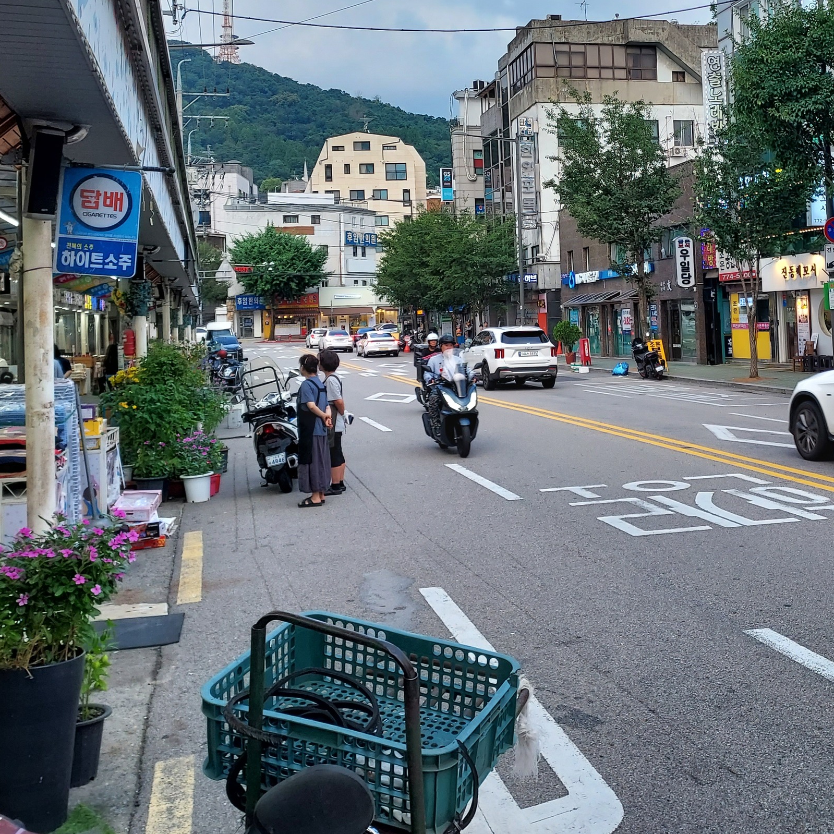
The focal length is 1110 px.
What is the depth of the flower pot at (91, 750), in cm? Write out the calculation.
Edges: (96, 703), (77, 787)
True size ≈ 35.6 cm
Size in pixels = √((96 - 77)² + (787 - 703)²) = 86 px
Depth = focal length · true size / size in pixels = 1110 · 35.6 / 86 = 459.5 cm
